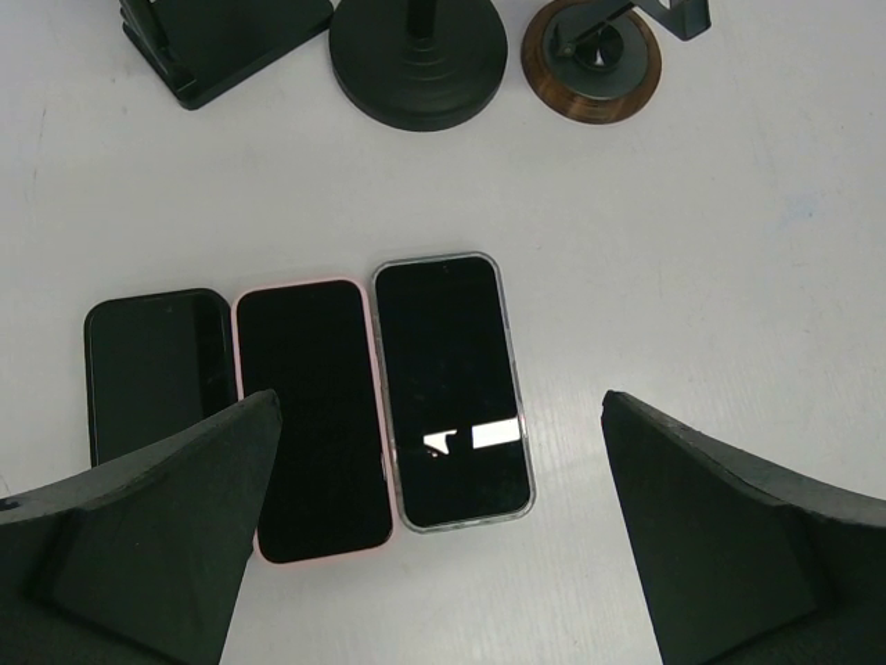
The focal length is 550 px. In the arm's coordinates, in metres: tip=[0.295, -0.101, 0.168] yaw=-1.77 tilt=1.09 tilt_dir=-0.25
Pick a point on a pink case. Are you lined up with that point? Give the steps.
Pink case: pixel (367, 312)
Spot straight below the gripper: (417, 429)
Offset right in the image ≈ -0.028 m
Offset up in the image ≈ 0.065 m
Image right, in the arm's axes = (cos(yaw), sin(yaw)) = (cos(-1.77), sin(-1.77)) = (-0.198, -0.980)
Image up, in the arm's axes = (-sin(yaw), cos(yaw)) = (0.980, -0.198)
Move = offset right × image right + offset up × image up = -0.028 × (-0.198, -0.980) + 0.065 × (0.980, -0.198) = (0.069, 0.015) m
Target = tip + move = (0.295, -0.101) + (0.069, 0.015) = (0.364, -0.086) m
Length of the move = √(0.069² + 0.015²) = 0.071 m
Lined up (within 0.02 m)? 0.071 ≥ 0.02, so no
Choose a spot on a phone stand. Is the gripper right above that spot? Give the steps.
Phone stand: pixel (420, 63)
Spot straight below the gripper: (417, 429)
Offset right in the image ≈ 0.000 m
Offset up in the image ≈ 0.220 m
Image right, in the arm's axes = (cos(yaw), sin(yaw)) = (cos(-1.77), sin(-1.77)) = (-0.198, -0.980)
Image up, in the arm's axes = (-sin(yaw), cos(yaw)) = (0.980, -0.198)
Move = offset right × image right + offset up × image up = 0.000 × (-0.198, -0.980) + 0.220 × (0.980, -0.198) = (0.216, -0.044) m
Target = tip + move = (0.295, -0.101) + (0.216, -0.044) = (0.511, -0.145) m
Length of the move = √(0.216² + (-0.044)²) = 0.220 m
Lined up (within 0.02 m)? 0.220 ≥ 0.02, so no
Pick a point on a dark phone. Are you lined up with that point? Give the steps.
Dark phone: pixel (158, 349)
Spot straight below the gripper: (417, 429)
Offset right in the image ≈ -0.140 m
Offset up in the image ≈ 0.041 m
Image right, in the arm's axes = (cos(yaw), sin(yaw)) = (cos(-1.77), sin(-1.77)) = (-0.198, -0.980)
Image up, in the arm's axes = (-sin(yaw), cos(yaw)) = (0.980, -0.198)
Move = offset right × image right + offset up × image up = -0.140 × (-0.198, -0.980) + 0.041 × (0.980, -0.198) = (0.068, 0.129) m
Target = tip + move = (0.295, -0.101) + (0.068, 0.129) = (0.363, 0.028) m
Length of the move = √(0.068² + 0.129²) = 0.146 m
Lined up (within 0.02 m)? 0.146 ≥ 0.02, so no
